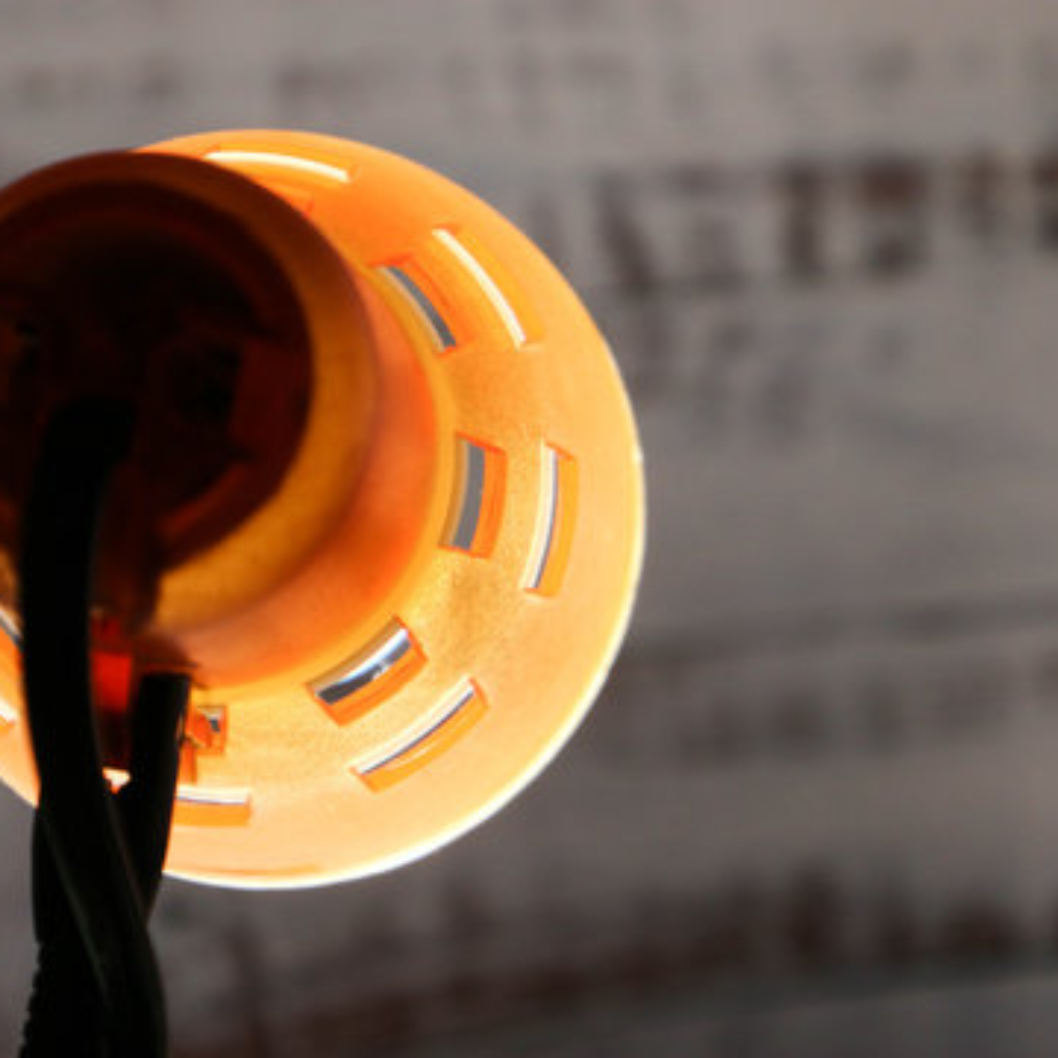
How long do you think the rectangular vent slot located at (x=553, y=521) is (cm)?
Answer:
2.1
